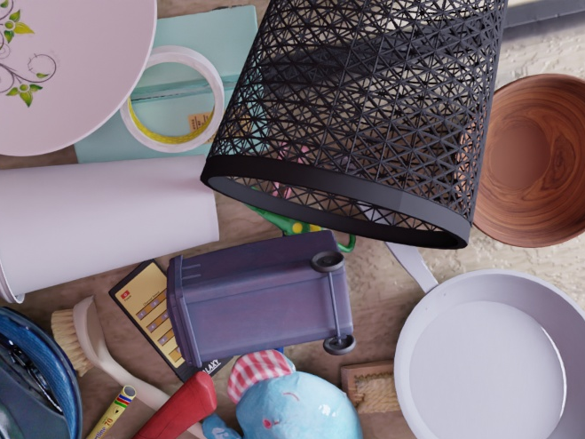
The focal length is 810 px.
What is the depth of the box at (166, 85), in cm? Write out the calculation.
Opposite edges: (78, 161), (254, 7)
Real size ≈ 21.7 cm
Size in pixels = sqrt((254 - 78)^2 + (161 - 7)^2) = 234 px
Depth = focal length * real size / size in pixels = 810 * 21.7 / 234 = 75.1 cm
